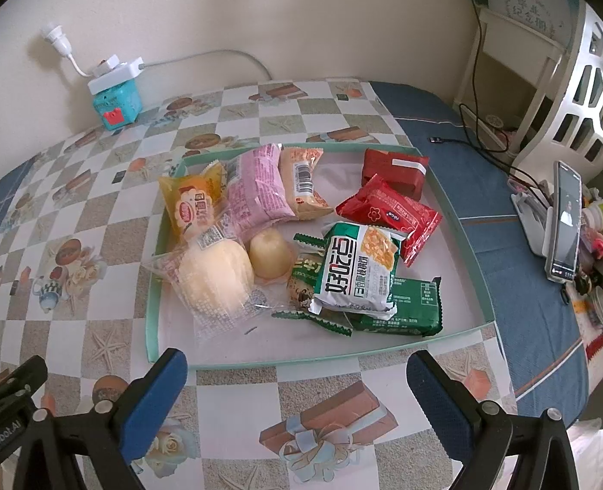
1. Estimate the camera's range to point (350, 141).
approximately 13.3 in
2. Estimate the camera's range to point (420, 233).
approximately 8.7 in
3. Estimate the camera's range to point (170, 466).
approximately 5.1 in
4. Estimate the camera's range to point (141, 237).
approximately 9.8 in
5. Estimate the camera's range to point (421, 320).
approximately 7.1 in
